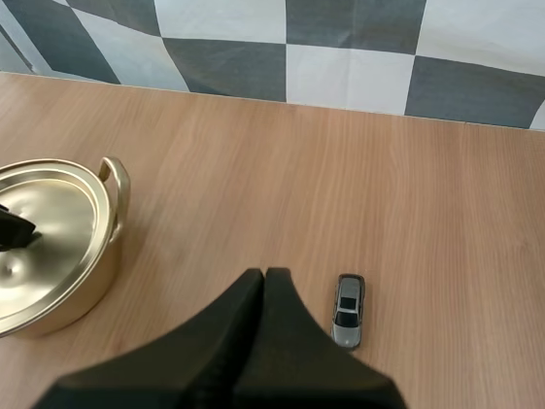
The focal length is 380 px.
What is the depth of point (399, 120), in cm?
48.3
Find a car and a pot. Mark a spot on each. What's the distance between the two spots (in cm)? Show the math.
Car: at (348, 310), depth ≈ 33.0 cm
Pot: at (64, 264), depth ≈ 31.1 cm
Gap across the image ≈ 24.2 cm
Depth gap = 33.0 - 31.1 = 1.9 cm
Total distance = √(gap across the image² + depth gap²) = √(24.2² + 1.9²) = 24.3 cm
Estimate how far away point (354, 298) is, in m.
0.335
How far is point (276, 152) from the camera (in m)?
0.459
